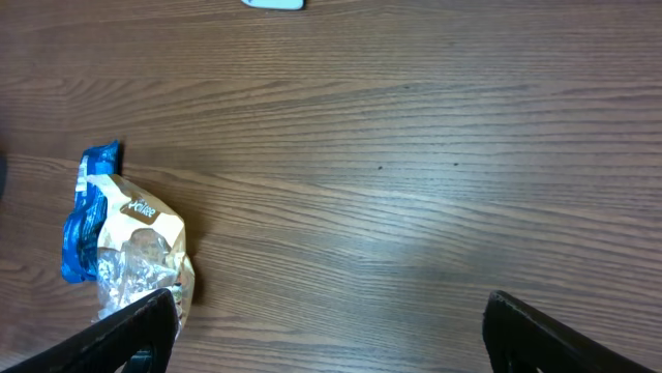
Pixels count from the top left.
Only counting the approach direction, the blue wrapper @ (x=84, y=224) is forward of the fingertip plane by 288 mm.
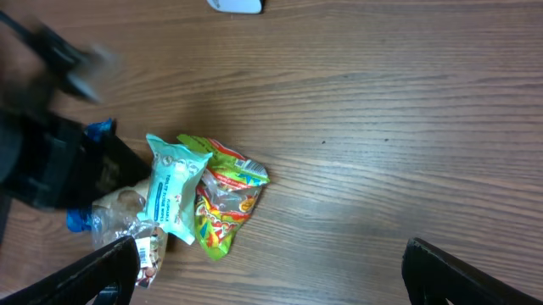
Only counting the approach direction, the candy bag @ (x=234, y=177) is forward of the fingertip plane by 235 mm.
